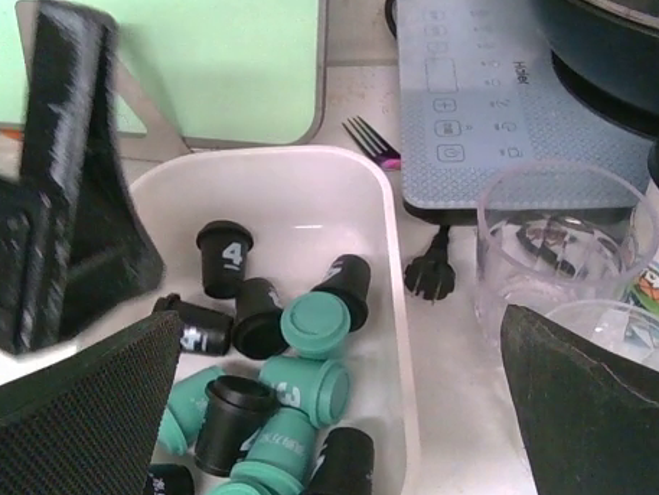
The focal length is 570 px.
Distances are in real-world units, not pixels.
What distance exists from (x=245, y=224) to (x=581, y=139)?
0.228m

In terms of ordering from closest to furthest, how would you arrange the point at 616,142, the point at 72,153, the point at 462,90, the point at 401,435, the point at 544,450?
the point at 544,450, the point at 72,153, the point at 401,435, the point at 616,142, the point at 462,90

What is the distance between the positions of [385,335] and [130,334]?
210 mm

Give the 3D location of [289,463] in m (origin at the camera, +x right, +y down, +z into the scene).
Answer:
(-0.018, 0.099, 0.257)

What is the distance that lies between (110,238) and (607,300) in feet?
0.695

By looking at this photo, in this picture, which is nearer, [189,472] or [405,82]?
[189,472]

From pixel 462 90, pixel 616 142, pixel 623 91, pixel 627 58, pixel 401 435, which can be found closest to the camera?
pixel 401 435

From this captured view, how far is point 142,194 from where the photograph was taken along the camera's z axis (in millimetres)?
344

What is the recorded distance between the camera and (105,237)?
0.210 m

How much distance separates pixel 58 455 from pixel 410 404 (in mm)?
169

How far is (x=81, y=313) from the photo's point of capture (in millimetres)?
197

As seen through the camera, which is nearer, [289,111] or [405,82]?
[289,111]

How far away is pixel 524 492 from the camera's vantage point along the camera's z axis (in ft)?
0.874

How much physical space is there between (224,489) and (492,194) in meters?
0.194

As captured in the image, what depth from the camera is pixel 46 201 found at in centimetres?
16.2

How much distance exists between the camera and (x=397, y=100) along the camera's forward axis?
0.492 metres

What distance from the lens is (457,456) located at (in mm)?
281

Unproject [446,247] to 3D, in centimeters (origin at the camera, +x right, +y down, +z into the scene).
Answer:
(7.4, 0.0, 35.7)

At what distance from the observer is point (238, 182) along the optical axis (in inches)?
14.41

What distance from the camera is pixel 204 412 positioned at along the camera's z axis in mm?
287

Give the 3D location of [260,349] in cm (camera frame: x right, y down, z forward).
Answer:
(-3.9, 5.7, 31.6)

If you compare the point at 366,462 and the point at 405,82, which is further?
the point at 405,82

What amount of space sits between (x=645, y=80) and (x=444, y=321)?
174 mm
